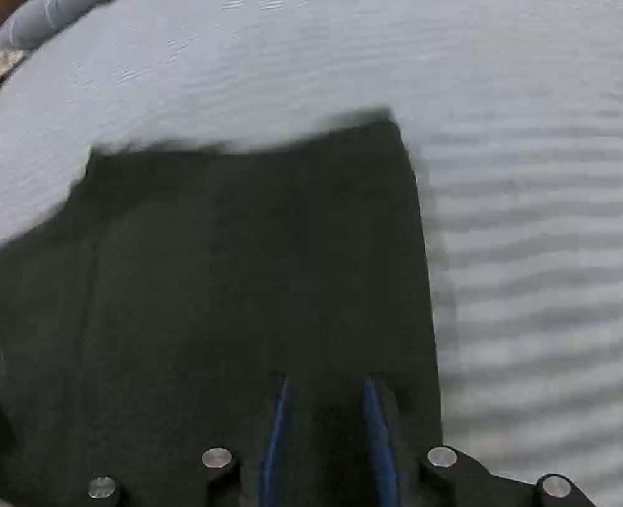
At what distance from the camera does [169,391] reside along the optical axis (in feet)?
0.508

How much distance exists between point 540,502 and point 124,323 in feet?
0.621

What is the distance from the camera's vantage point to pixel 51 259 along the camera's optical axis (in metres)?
0.231

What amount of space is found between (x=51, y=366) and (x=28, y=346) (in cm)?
3.5

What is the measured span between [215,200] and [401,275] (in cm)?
10.8

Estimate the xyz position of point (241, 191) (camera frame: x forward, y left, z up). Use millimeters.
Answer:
(201, 37, 33)

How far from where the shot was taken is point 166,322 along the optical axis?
0.173 m

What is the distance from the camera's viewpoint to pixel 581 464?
0.105m

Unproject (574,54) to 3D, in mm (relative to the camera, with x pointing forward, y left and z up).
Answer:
(215, -196, 158)

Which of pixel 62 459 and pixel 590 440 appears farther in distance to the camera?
pixel 62 459

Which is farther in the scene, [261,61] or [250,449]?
[261,61]

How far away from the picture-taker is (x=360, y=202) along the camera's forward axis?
7.01 inches

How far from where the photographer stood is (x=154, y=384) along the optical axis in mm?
158

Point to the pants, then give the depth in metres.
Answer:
(203, 286), 0.177 metres

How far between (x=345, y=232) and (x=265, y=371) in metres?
0.069

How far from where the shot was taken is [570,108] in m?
0.188

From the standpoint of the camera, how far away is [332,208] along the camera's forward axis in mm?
180

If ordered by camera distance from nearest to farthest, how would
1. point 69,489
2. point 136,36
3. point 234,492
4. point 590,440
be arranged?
point 234,492, point 590,440, point 69,489, point 136,36
